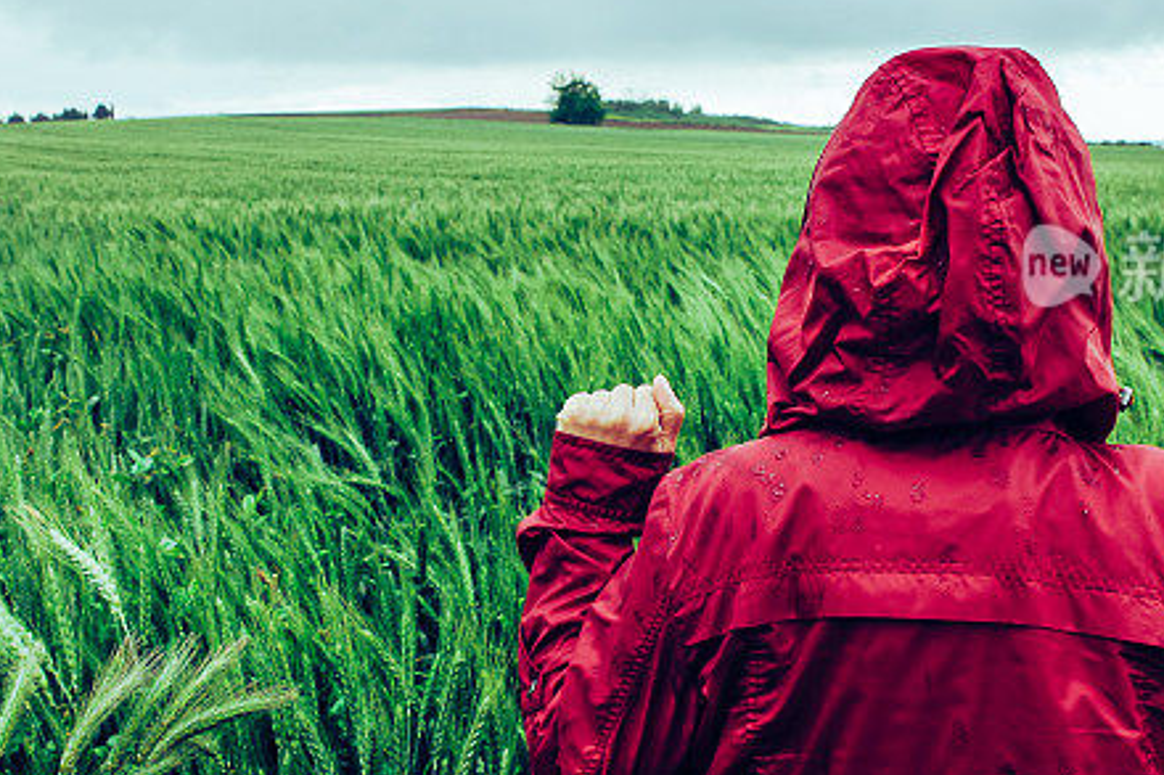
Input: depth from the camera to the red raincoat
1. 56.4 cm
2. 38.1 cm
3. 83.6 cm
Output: 3
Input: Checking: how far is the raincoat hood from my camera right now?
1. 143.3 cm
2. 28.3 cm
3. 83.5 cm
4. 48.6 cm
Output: 3
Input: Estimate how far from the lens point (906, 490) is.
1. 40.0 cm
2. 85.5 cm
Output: 2
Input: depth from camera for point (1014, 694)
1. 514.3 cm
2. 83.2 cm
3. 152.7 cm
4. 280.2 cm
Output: 2
